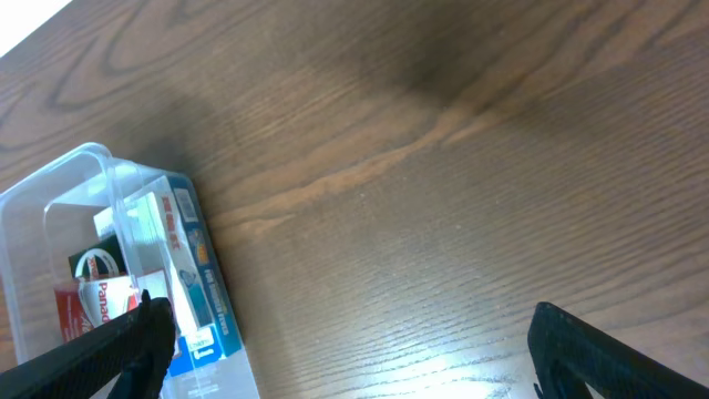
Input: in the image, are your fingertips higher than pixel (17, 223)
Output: No.
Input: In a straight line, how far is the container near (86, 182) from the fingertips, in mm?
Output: 305 millimeters.
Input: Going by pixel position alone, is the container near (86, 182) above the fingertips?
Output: Yes.
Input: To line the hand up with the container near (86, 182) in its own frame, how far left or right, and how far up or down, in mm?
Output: Left: 223 millimeters, down: 41 millimeters.
